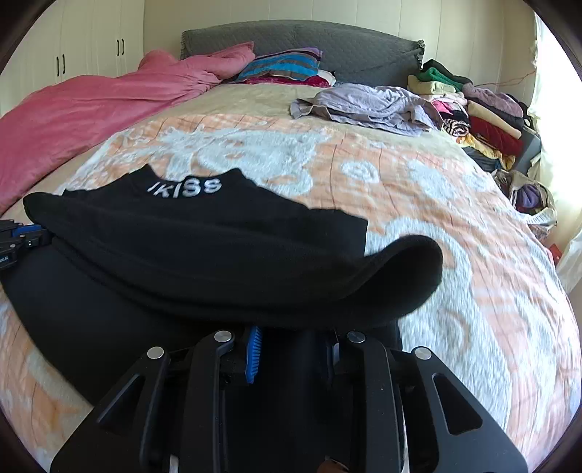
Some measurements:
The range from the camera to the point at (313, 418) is 3 in.
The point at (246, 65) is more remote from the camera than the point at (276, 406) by 46 in.
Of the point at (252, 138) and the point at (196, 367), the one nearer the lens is the point at (196, 367).
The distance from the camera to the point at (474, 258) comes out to 7 in.
